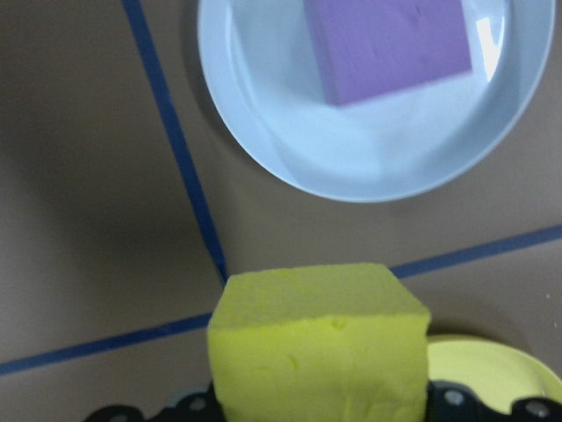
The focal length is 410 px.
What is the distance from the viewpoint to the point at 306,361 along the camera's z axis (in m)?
0.118

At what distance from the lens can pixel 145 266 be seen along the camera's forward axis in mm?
278

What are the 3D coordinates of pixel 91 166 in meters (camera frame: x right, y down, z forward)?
(-0.123, -0.028, 0.259)

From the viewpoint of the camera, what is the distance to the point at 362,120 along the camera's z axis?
9.73 inches

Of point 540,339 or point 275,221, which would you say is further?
point 540,339

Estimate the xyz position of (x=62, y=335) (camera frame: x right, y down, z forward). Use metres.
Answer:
(-0.161, 0.091, 0.294)

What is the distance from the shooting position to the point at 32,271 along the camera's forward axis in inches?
11.01

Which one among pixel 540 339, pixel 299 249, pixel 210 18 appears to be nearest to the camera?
pixel 210 18

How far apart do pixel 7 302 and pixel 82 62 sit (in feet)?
0.583

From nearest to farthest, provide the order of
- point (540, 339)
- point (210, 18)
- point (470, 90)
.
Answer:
point (210, 18) → point (470, 90) → point (540, 339)

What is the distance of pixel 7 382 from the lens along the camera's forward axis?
12.06 inches

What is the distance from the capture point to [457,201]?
265 mm

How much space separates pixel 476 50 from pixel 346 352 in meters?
0.201

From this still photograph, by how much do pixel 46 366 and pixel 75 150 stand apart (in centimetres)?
16.6

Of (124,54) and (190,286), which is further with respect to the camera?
(190,286)

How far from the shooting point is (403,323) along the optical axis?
11.6 centimetres

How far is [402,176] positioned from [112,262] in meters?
0.200

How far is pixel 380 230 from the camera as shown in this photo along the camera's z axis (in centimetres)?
27.1

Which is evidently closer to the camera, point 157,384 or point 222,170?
point 222,170

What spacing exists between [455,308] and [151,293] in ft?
0.709

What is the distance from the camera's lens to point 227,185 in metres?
0.262

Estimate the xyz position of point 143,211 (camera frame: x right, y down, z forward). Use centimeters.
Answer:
(-9.2, 0.1, 26.6)

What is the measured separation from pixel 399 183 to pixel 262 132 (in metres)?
0.091
